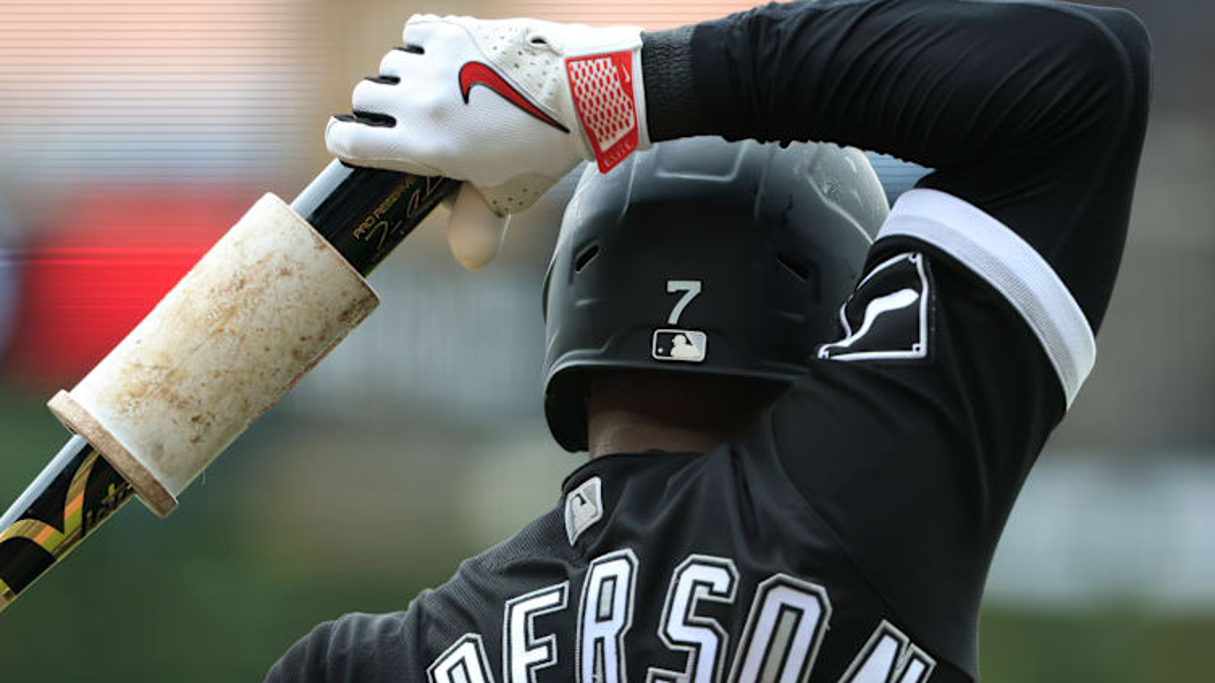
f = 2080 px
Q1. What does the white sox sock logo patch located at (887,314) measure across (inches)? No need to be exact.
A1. Approximately 3in.

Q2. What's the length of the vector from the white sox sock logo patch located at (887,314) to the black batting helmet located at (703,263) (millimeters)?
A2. Approximately 179mm.

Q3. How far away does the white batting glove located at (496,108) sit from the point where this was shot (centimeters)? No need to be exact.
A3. Approximately 126cm.

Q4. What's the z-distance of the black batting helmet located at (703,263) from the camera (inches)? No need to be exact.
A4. Approximately 52in.

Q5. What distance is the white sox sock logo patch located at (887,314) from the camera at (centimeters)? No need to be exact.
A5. Approximately 118cm.

